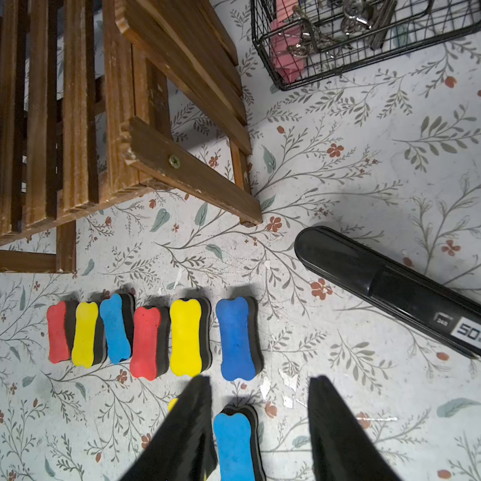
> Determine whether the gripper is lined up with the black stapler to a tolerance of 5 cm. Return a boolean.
False
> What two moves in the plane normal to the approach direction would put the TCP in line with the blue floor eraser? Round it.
2 cm left and 18 cm down.
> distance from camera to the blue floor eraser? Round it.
~24 cm.
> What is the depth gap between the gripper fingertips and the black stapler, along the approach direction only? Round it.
~9 cm.
